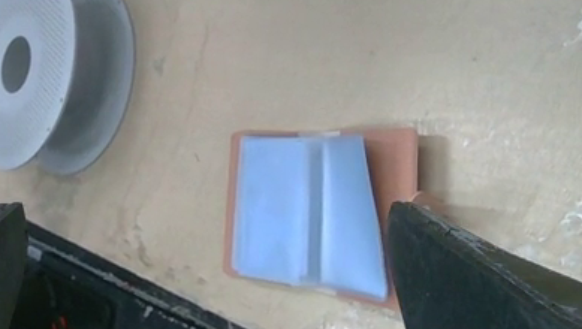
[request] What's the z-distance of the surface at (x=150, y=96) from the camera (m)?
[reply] About 0.556 m.
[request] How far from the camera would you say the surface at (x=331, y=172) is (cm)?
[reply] I'd estimate 42.4 cm.
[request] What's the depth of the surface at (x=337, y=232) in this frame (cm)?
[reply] About 41.8 cm.
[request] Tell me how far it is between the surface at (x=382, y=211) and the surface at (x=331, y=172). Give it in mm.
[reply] It's about 53 mm.
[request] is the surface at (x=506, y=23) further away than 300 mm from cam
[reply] yes
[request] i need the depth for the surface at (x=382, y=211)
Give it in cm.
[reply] It's roughly 38.4 cm from the lens.
